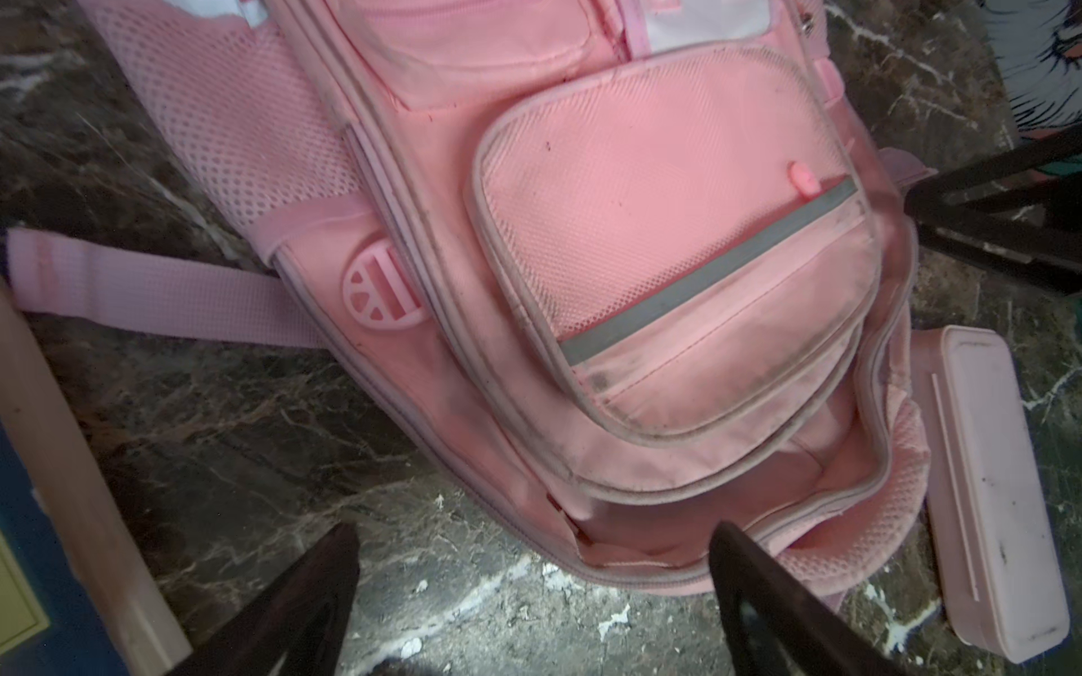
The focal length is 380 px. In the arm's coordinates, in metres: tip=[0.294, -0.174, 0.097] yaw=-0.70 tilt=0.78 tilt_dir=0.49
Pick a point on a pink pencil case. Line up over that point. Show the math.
Pink pencil case: pixel (978, 496)
Where the gripper would land: (462, 493)
Gap right in the picture: about 0.338 m
Gap up in the picture: about -0.017 m
Picture right, in the arm's axes = (cos(yaw), sin(yaw)) = (cos(-0.70), sin(-0.70)) = (0.765, -0.644)
Picture up, in the arm's axes = (-sin(yaw), cos(yaw)) = (0.644, 0.765)
Move = gap right * picture right + gap up * picture up = 0.338 * (0.765, -0.644) + (-0.017) * (0.644, 0.765) = (0.248, -0.231) m
Goal = tip + move = (0.294, -0.174) + (0.248, -0.231) = (0.542, -0.405) m
Distance to move = sqrt(0.248^2 + (-0.231)^2) = 0.339 m
Already lined up (within 0.02 m)? 0.339 >= 0.02, so no
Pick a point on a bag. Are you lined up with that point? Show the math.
Bag: pixel (568, 207)
Where the gripper would land: (462, 493)
Gap right in the picture: about 0.027 m
Gap up in the picture: about 0.106 m
Picture right, in the arm's axes = (cos(yaw), sin(yaw)) = (cos(-0.70), sin(-0.70)) = (0.765, -0.644)
Picture up, in the arm's axes = (-sin(yaw), cos(yaw)) = (0.644, 0.765)
Move = gap right * picture right + gap up * picture up = 0.027 * (0.765, -0.644) + 0.106 * (0.644, 0.765) = (0.089, 0.064) m
Goal = tip + move = (0.294, -0.174) + (0.089, 0.064) = (0.383, -0.110) m
Distance to move = sqrt(0.089^2 + 0.064^2) = 0.110 m
Lined up (within 0.02 m)? 0.110 >= 0.02, so no
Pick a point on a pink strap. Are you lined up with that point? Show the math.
Pink strap: pixel (125, 289)
Where the gripper would land: (462, 493)
Gap right in the picture: about -0.126 m
Gap up in the picture: about 0.072 m
Picture right, in the arm's axes = (cos(yaw), sin(yaw)) = (cos(-0.70), sin(-0.70)) = (0.765, -0.644)
Picture up, in the arm's axes = (-sin(yaw), cos(yaw)) = (0.644, 0.765)
Move = gap right * picture right + gap up * picture up = -0.126 * (0.765, -0.644) + 0.072 * (0.644, 0.765) = (-0.050, 0.136) m
Goal = tip + move = (0.294, -0.174) + (-0.050, 0.136) = (0.244, -0.038) m
Distance to move = sqrt((-0.050)^2 + 0.136^2) = 0.145 m
Lined up (within 0.02 m)? 0.145 >= 0.02, so no
